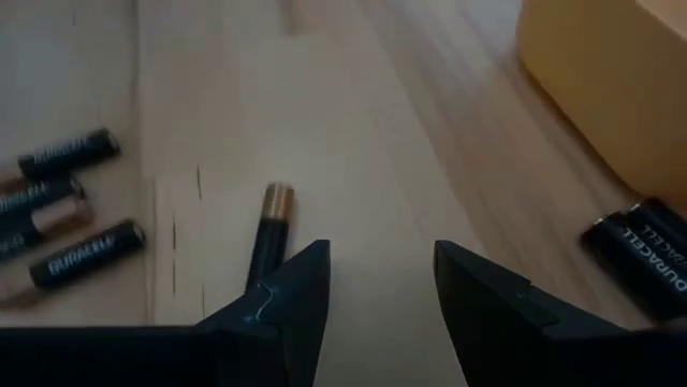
left or right for the single battery @ column 268, row 232
Reply in plain English. Left, judging by the image.
From the tips of the fingers, how far forward along the approach axis is the single battery @ column 268, row 232? [mm] No need to be exact. Reply in plain English. Something like 6 mm.
